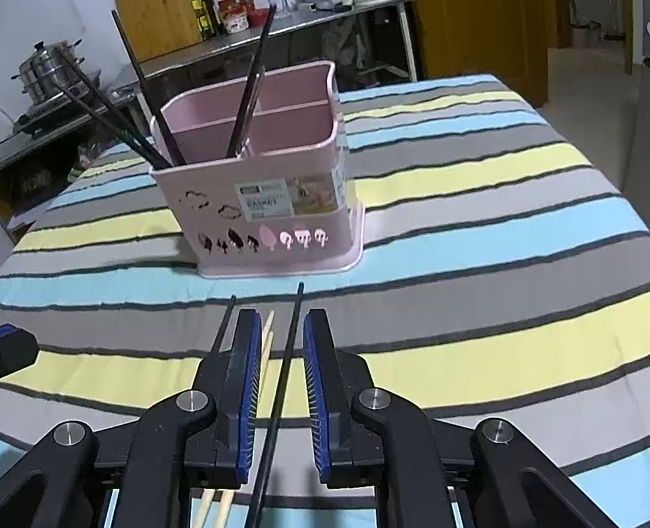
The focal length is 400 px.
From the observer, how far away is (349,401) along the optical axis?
83 mm

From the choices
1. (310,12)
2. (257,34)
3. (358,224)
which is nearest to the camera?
(358,224)

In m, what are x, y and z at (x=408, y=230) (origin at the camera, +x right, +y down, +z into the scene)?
(0.070, -0.027, 0.328)

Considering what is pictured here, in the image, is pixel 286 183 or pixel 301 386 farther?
pixel 286 183

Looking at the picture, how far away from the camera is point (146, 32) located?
131.7cm

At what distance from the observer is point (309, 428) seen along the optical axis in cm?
22.6

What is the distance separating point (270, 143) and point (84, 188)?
426 mm

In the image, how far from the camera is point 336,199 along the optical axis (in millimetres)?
277

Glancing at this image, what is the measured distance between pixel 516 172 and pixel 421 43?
138.2 cm

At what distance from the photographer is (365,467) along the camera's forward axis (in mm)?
69

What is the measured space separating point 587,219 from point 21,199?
1.72m

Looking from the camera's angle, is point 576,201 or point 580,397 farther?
point 576,201

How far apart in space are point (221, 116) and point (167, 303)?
0.566 ft

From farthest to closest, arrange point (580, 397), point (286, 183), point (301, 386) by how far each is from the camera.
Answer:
point (286, 183) > point (301, 386) > point (580, 397)

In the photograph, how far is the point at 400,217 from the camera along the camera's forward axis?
13.51 inches

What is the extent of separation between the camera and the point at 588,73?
213.3cm

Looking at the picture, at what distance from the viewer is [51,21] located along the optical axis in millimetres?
1150

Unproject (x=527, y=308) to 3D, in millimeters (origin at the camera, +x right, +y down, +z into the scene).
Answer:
(137, 33, 245)

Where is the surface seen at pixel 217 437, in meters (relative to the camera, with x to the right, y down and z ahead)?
(-0.020, 0.035, 0.072)

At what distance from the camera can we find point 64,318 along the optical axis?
1.091 feet

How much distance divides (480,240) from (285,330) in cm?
16.4

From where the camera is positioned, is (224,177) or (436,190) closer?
(224,177)

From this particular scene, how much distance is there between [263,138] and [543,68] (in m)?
2.12
